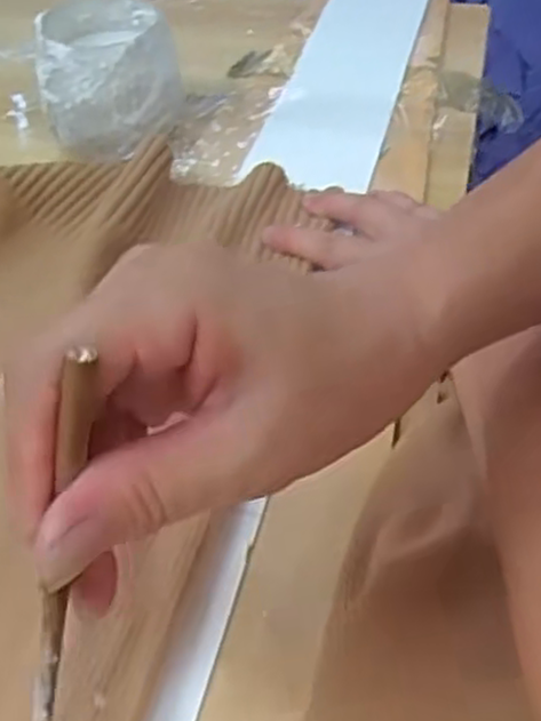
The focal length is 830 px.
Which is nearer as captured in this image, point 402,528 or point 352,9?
point 402,528

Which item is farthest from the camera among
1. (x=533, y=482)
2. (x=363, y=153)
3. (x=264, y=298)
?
(x=363, y=153)

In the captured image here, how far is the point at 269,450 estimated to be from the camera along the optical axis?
19.5cm

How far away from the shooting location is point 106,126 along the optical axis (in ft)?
1.576

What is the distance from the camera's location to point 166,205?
17.82 inches

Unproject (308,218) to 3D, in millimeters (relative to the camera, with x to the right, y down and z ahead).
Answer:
(21, -79, 459)

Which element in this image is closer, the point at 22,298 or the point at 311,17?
the point at 22,298

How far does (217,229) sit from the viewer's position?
44.1 centimetres

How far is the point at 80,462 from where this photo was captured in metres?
0.186

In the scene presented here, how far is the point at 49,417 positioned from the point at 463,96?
45.7 cm

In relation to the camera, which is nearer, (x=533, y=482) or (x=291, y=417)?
(x=291, y=417)

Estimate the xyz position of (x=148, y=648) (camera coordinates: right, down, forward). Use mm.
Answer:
(-41, 96, 288)

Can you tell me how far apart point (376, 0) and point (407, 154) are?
0.706 feet

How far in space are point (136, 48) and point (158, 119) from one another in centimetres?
4.9

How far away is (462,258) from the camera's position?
0.794 feet

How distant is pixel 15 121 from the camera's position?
1.810 ft

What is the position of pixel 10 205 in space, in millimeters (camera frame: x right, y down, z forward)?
(-145, -87, 448)

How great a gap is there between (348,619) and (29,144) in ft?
1.287

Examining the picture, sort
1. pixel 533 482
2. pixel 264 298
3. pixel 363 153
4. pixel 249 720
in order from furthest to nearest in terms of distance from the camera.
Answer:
1. pixel 363 153
2. pixel 249 720
3. pixel 533 482
4. pixel 264 298

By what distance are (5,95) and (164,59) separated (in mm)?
168

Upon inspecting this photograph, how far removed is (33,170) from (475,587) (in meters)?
0.321

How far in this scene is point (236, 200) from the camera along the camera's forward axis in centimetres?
45.9

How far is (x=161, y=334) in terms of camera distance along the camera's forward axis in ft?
0.605
